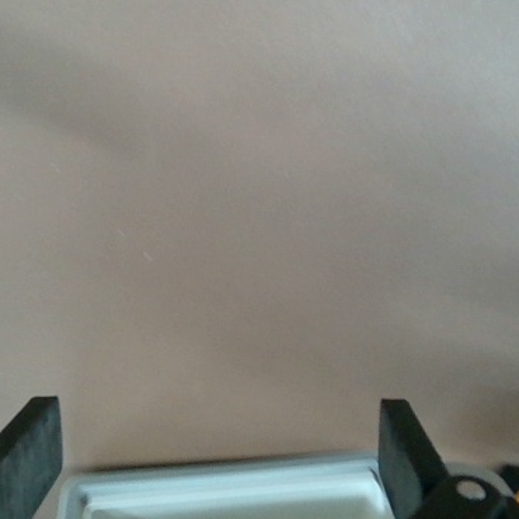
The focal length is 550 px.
### Where is the shallow white tray-like drawer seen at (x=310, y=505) left-right relative to the gripper fingers, and how far in cm?
Relative to the jaws, the side-to-side position of the shallow white tray-like drawer is 6 centimeters right.

### gripper pushed 20 centimeters where it points... still short of the shallow white tray-like drawer?
yep

### Up-down offset from the TCP line to the shallow white tray-like drawer, per the wrist camera in cm?
Measured in the wrist cam image, the shallow white tray-like drawer's vertical distance from the end effector's aim line is 22 centimeters down.

